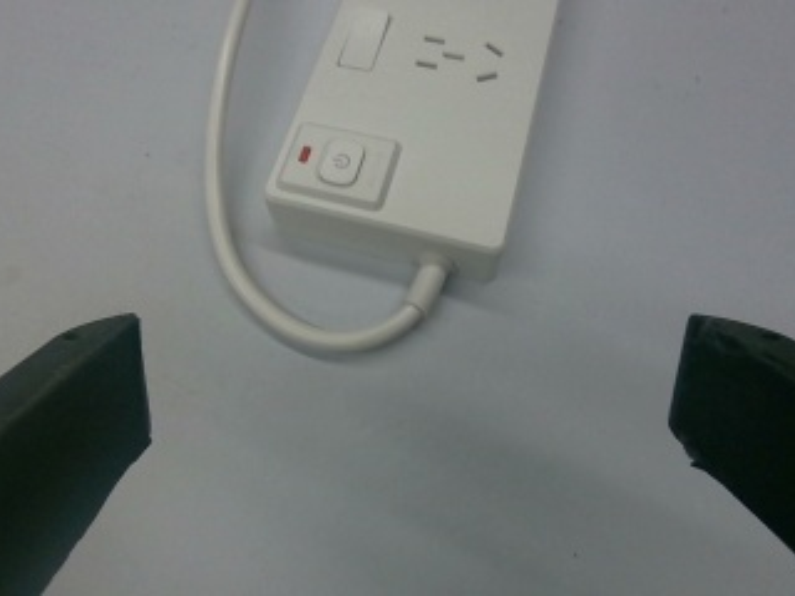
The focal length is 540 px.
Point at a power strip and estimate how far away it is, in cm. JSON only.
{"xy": [391, 185], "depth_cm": 18.6}
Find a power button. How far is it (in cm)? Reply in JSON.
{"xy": [344, 155], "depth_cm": 18.9}
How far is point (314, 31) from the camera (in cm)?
24.7
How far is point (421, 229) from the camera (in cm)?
18.0
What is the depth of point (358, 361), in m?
0.190
